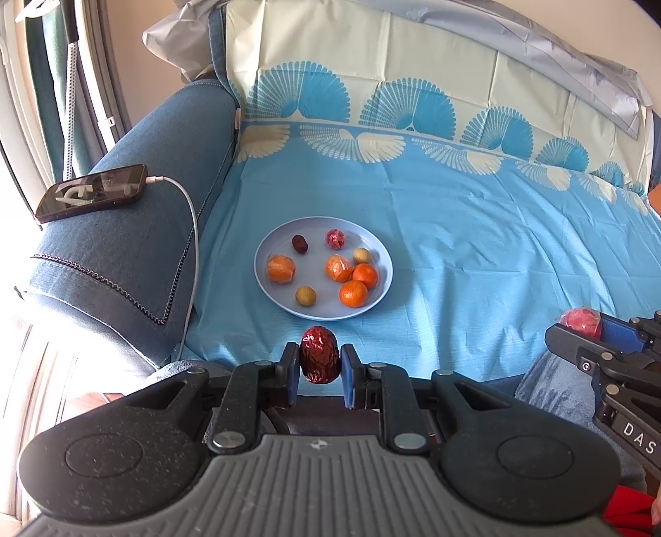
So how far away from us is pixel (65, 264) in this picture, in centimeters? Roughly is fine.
Approximately 24 centimeters
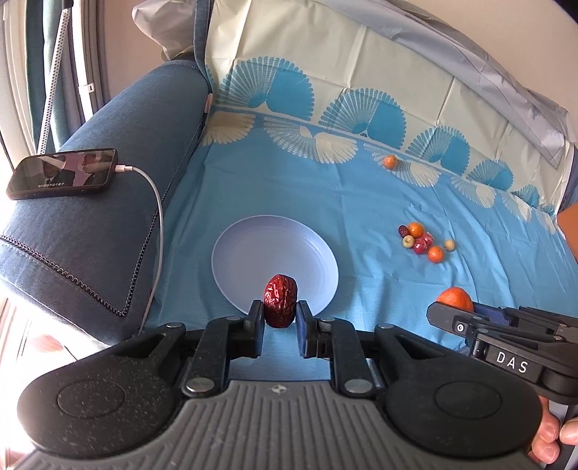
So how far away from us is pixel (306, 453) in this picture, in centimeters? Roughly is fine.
Approximately 4 centimeters
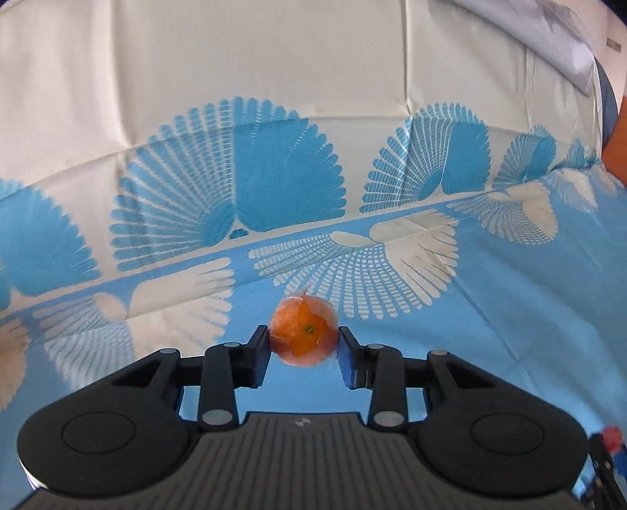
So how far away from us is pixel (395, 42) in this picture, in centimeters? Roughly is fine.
Approximately 26 centimeters
